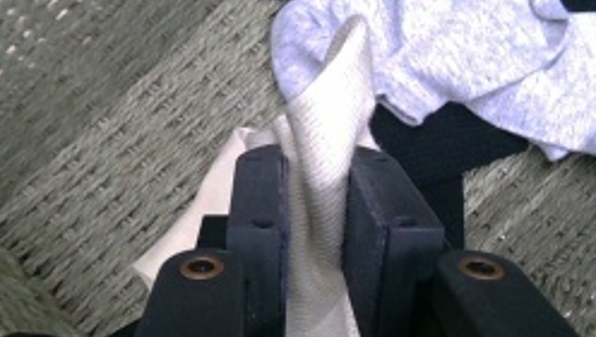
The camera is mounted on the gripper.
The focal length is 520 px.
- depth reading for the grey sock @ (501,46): 10 inches
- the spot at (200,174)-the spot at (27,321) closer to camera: the spot at (27,321)
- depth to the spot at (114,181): 10 inches
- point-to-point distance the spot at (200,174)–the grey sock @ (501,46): 6 inches
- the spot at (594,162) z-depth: 11 inches
